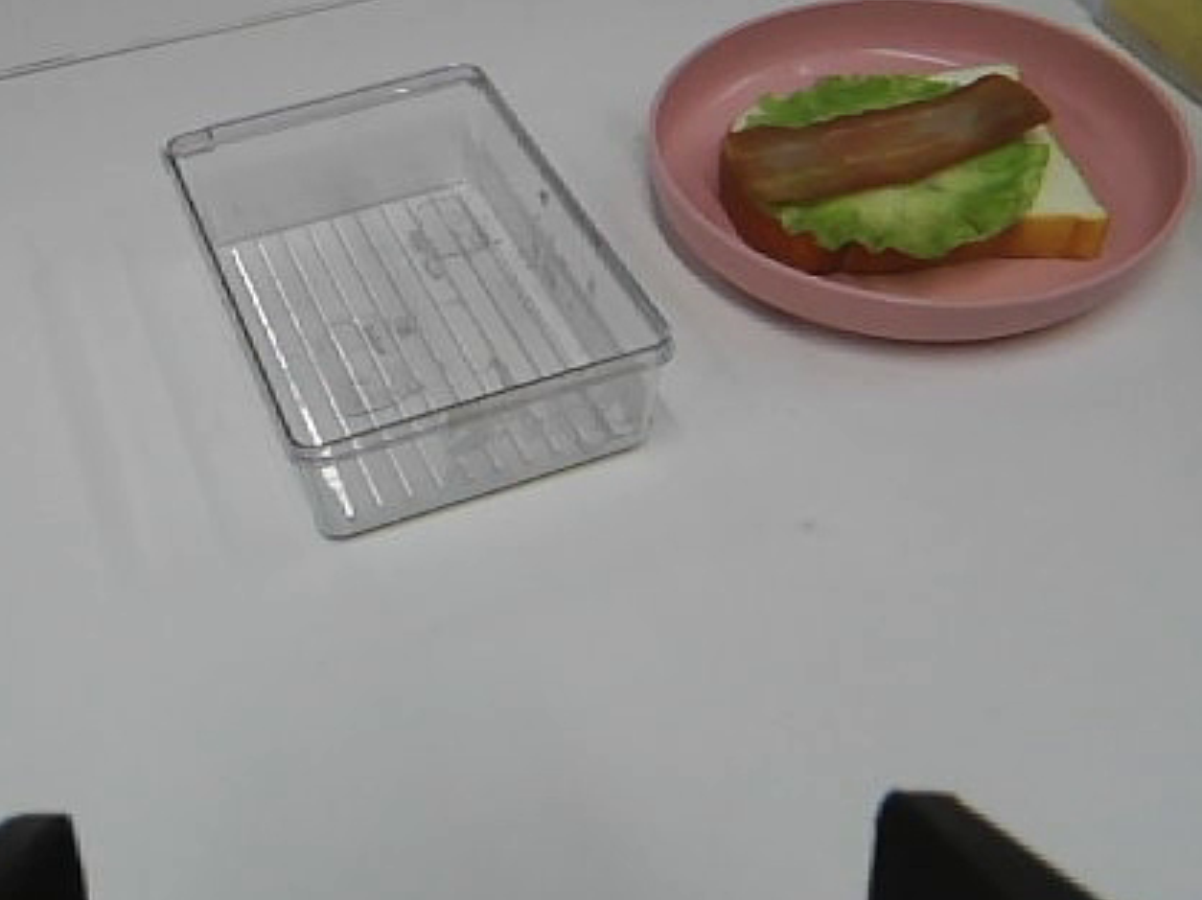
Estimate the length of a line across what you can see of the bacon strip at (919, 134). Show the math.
Actual span ≈ 12.6 cm
Edge pixels: (726, 177), (1044, 107)
Span in pixels = √((1044 - 726)² + (177 - 107)²) = 326 px
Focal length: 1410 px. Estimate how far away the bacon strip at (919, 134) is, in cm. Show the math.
Distance = focal length × actual span / span in pixels = 1410 × 12.6 / 326 = 54.5 cm
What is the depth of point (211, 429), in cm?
51.3
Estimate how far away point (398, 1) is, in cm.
70.8
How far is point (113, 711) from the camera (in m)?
0.43
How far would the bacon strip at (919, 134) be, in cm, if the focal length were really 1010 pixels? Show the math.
Distance = focal length × actual span / span in pixels = 1010 × 12.6 / 326 = 39.0 cm
